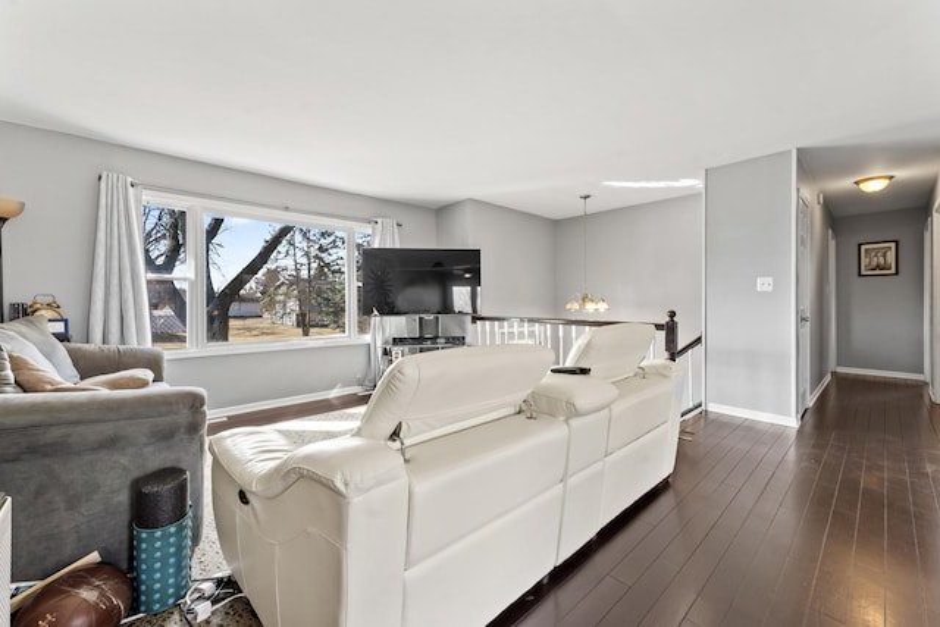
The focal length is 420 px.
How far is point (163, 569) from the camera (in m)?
1.47
